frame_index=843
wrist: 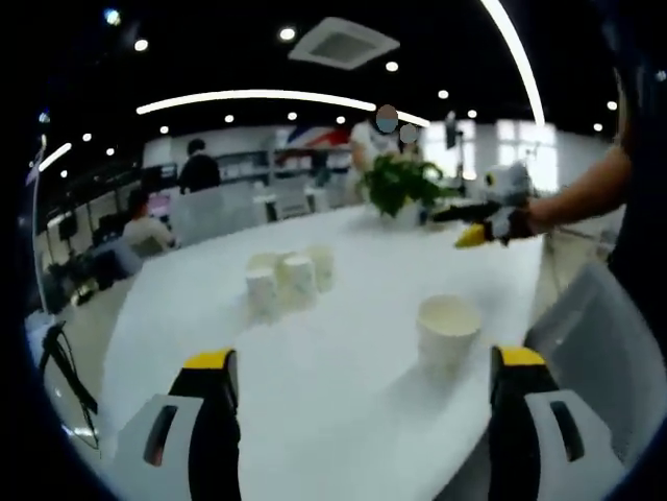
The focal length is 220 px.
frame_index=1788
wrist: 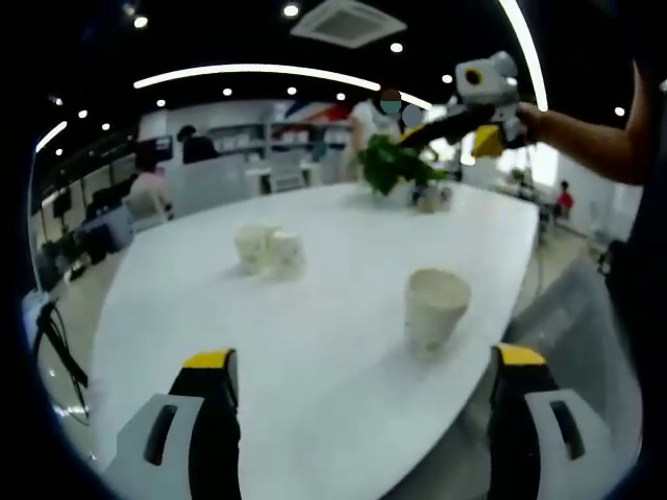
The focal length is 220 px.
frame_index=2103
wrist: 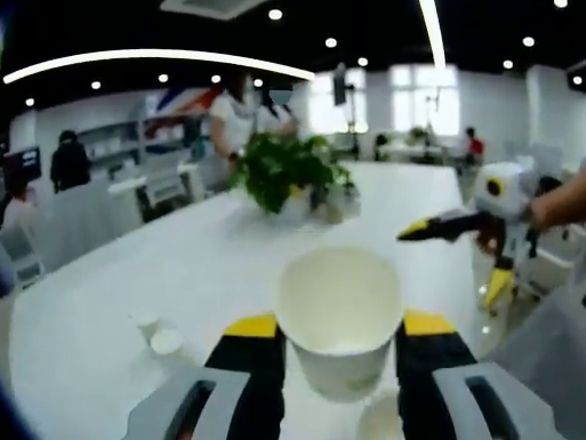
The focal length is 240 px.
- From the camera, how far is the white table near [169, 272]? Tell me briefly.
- Close to 58.4 cm.
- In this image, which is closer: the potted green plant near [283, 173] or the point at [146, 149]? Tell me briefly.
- Closer: the potted green plant near [283, 173]
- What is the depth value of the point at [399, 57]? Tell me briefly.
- The point at [399, 57] sits about 425.1 cm away.
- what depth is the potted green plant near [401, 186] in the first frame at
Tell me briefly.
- Approximately 78.6 cm.
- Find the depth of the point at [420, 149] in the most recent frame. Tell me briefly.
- 278.1 cm, roughly.
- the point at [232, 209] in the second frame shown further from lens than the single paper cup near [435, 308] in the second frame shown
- yes
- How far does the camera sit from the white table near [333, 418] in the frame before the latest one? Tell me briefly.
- That's 17.8 cm.
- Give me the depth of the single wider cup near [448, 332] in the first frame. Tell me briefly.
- That's 18.7 cm.
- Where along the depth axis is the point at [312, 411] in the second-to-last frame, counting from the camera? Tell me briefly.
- It's 18.5 cm away.
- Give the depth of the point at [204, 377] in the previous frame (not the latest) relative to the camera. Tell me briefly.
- 6.7 cm.
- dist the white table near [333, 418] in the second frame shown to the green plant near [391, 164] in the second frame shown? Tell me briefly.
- Just about 76.3 cm.
